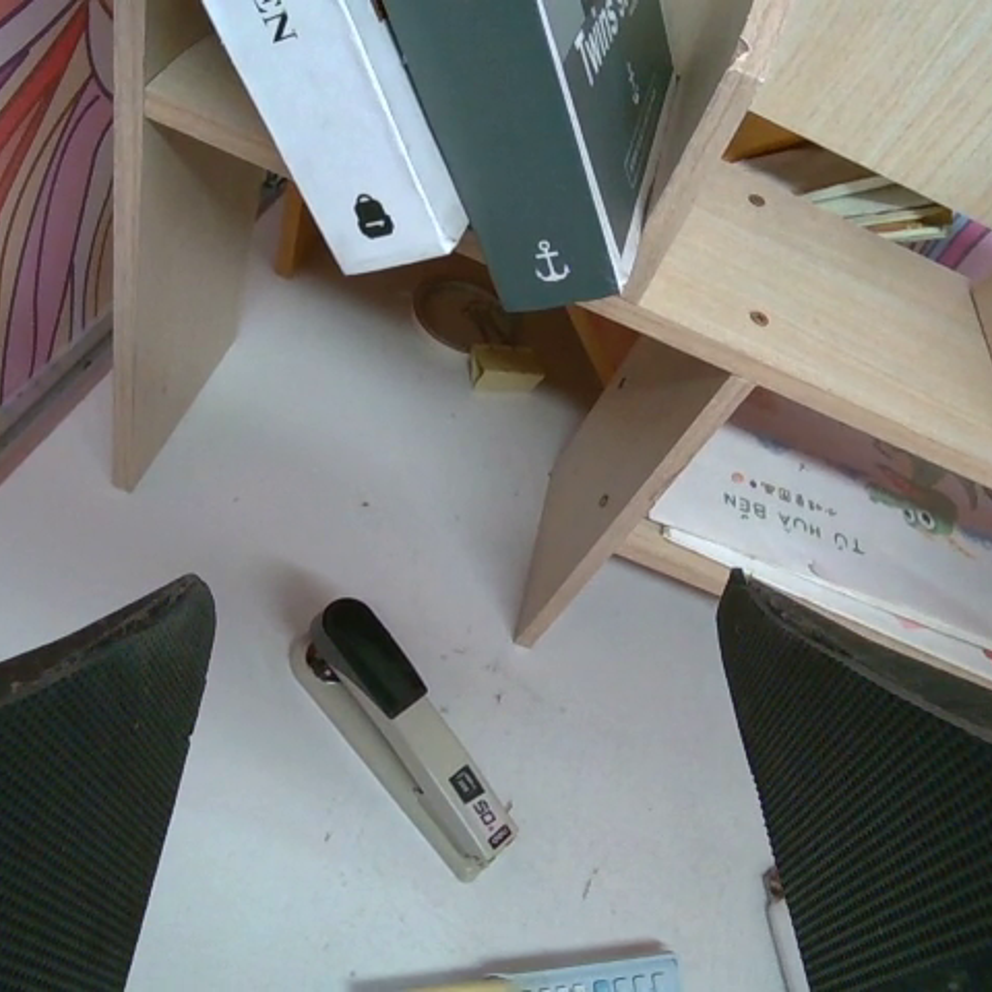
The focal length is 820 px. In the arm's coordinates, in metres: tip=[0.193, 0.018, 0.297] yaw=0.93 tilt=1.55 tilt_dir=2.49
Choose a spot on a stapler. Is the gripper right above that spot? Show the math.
Stapler: pixel (352, 666)
Going straight down, the gripper lands at: (257, 915)
Gap right in the image ≈ 0.023 m
Gap up in the image ≈ 0.102 m
Image right, in the arm's axes = (cos(yaw), sin(yaw)) = (cos(0.93), sin(0.93)) = (0.598, 0.802)
Image up, in the arm's axes = (-sin(yaw), cos(yaw)) = (-0.802, 0.598)
Move = gap right · image right + gap up · image up = 0.023 · (0.598, 0.802) + 0.102 · (-0.802, 0.598) = (-0.068, 0.079) m
Goal = tip + move = (0.193, 0.018) + (-0.068, 0.079) = (0.125, 0.097) m
Distance to move = √((-0.068)² + 0.079²) = 0.104 m
Lined up (within 0.02 m)? 0.104 ≥ 0.02, so no
